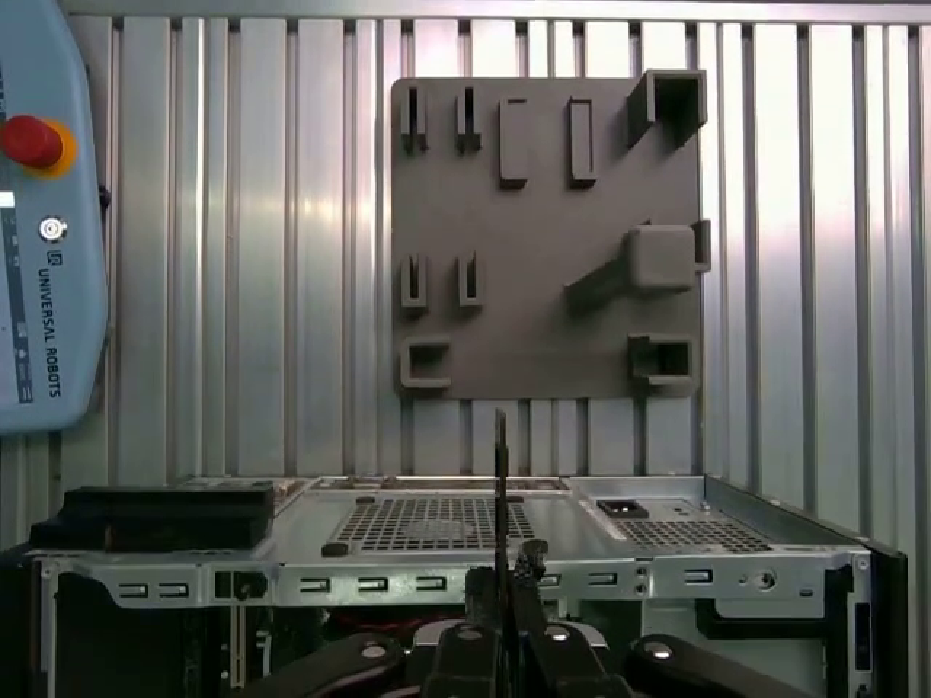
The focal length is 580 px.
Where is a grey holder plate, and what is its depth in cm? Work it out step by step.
Pixel: (550, 236)
Opposite edges: (547, 80), (551, 397)
Size in pixels = sqrt((551 - 547)**2 + (397 - 80)**2) = 317 px
Physical size ~ 21.4 cm
Distance = focal length * physical size / size in pixels = 580 * 21.4 / 317 = 39.2 cm
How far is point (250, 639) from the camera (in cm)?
30.8
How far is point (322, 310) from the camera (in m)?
0.39
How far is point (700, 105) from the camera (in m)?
0.35
